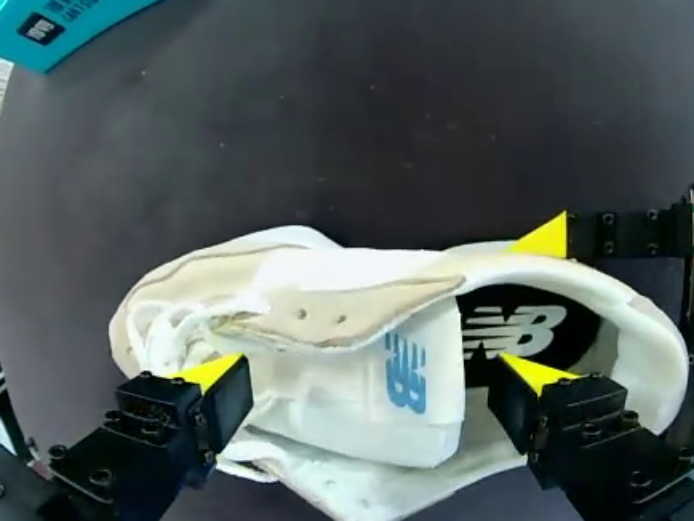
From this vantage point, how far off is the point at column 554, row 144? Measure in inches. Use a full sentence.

The distance from the camera to the point at column 554, row 144 is 6.6 in.

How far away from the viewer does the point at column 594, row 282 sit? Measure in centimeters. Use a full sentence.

The point at column 594, row 282 sits 9.6 cm from the camera.

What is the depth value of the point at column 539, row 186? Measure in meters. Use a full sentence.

The point at column 539, row 186 lies at roughly 0.171 m from the camera.

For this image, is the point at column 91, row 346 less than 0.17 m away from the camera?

no

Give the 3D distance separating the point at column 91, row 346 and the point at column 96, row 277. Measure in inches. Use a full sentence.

Going straight from the point at column 91, row 346 to the point at column 96, row 277 covers 2.9 in.

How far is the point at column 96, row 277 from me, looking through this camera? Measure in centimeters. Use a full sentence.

In camera coordinates, the point at column 96, row 277 has a depth of 24.8 cm.

